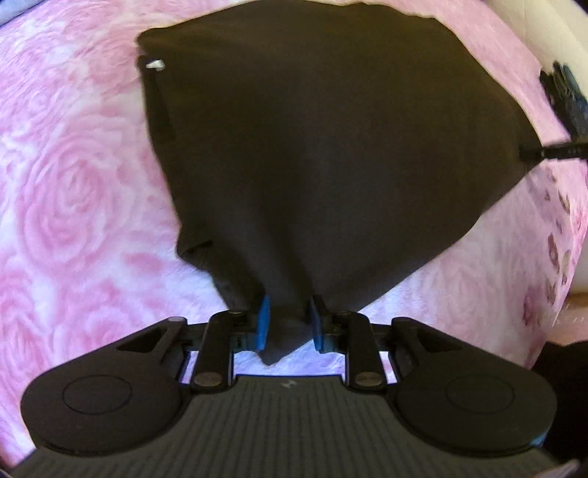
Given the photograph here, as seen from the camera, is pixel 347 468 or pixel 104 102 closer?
pixel 347 468

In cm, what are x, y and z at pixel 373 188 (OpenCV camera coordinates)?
(5.7, -3.9, 18.4)

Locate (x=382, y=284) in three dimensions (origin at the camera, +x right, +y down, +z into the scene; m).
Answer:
(0.060, 0.027, 0.178)

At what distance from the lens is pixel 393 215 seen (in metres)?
0.186

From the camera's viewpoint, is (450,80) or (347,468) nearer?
(347,468)

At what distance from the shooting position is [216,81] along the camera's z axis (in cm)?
16.5

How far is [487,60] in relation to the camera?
33.4 cm

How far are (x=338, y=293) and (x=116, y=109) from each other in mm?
217

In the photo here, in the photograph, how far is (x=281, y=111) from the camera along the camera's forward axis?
0.567 ft

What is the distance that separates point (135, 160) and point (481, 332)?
31.8cm

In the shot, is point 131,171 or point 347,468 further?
point 131,171

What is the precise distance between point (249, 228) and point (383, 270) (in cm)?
9.3

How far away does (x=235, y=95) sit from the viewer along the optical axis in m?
0.168

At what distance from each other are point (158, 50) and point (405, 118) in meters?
0.211

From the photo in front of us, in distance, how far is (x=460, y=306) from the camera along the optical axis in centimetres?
19.9

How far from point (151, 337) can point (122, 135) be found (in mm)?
160

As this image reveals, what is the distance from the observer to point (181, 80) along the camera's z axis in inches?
6.36

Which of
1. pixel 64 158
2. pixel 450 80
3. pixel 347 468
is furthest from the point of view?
pixel 450 80

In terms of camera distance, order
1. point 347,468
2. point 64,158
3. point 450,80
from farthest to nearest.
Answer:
point 450,80
point 64,158
point 347,468

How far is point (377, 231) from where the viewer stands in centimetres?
18.1

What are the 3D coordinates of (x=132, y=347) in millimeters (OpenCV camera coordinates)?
(-51, 33, 73)

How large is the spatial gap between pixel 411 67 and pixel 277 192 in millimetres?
203

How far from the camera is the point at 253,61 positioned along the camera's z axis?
17.2cm
